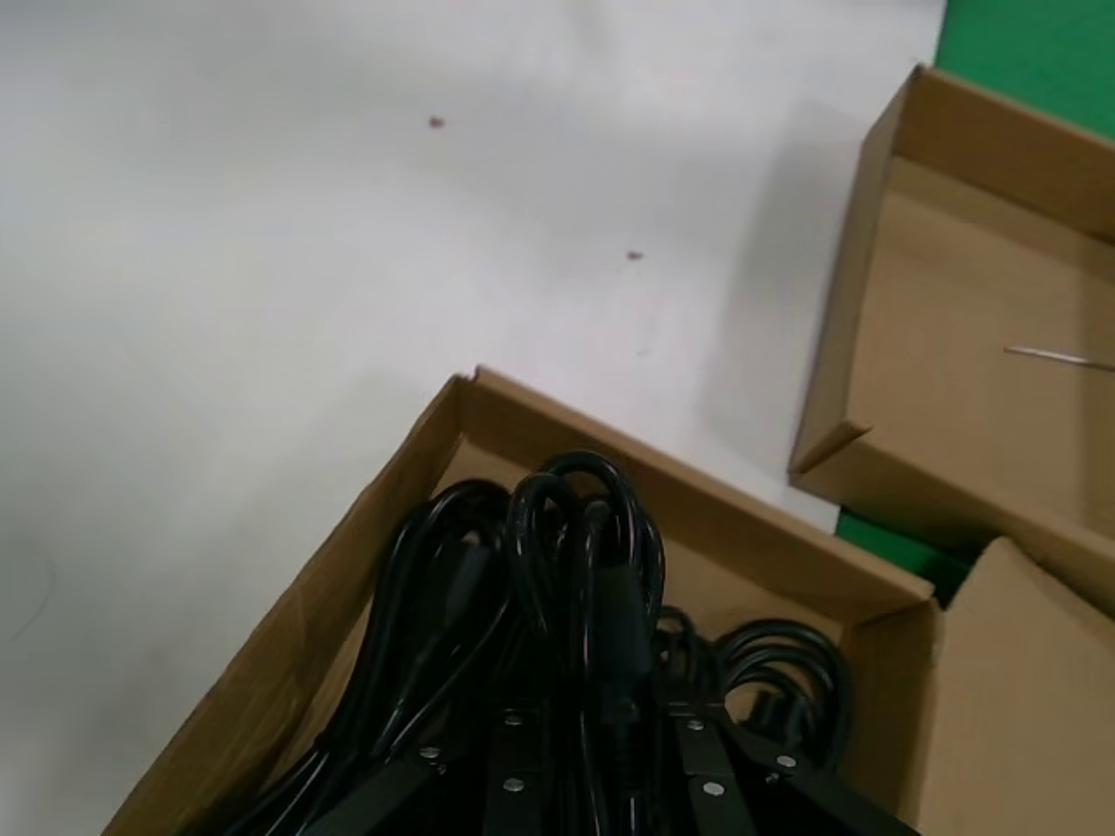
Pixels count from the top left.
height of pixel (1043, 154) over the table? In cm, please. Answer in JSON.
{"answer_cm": 3.2}
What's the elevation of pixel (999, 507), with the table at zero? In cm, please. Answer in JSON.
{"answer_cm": 5.1}
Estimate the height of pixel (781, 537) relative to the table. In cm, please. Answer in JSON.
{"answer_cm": 4.7}
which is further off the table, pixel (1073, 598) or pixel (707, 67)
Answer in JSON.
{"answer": "pixel (1073, 598)"}
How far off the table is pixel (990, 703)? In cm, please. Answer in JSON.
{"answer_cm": 3.7}
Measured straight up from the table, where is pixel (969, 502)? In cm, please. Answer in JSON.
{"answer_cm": 4.7}
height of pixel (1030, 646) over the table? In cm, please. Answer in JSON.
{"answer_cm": 3.2}
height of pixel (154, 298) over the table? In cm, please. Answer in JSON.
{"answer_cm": 0.0}
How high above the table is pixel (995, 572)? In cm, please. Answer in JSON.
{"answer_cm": 3.7}
